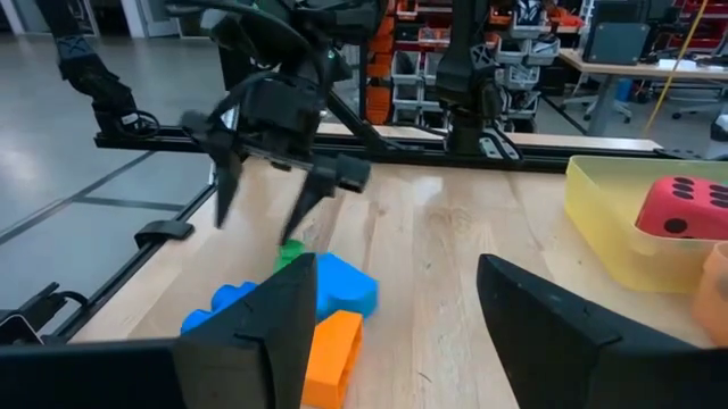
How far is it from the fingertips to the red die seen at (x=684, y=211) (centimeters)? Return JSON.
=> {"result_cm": 37.0}
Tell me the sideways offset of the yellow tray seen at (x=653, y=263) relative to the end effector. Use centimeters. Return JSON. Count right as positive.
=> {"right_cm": 25.0}
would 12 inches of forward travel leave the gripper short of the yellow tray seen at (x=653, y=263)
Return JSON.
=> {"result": false}
